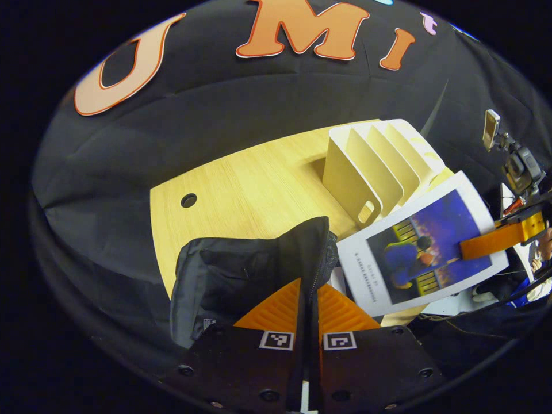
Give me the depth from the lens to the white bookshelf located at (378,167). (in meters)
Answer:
0.381
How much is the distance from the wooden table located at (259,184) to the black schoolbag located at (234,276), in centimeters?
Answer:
30.8
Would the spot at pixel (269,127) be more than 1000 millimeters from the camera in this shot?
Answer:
No.
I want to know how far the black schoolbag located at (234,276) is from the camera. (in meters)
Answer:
0.349
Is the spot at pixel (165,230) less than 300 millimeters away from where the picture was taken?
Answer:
No.
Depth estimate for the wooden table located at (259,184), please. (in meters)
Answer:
0.543
